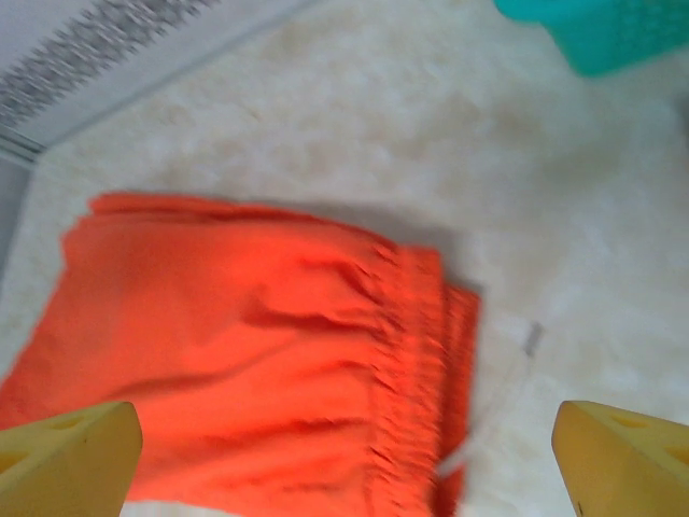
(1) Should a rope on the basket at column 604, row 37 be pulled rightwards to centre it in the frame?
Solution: no
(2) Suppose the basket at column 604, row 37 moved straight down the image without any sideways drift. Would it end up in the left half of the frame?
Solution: no
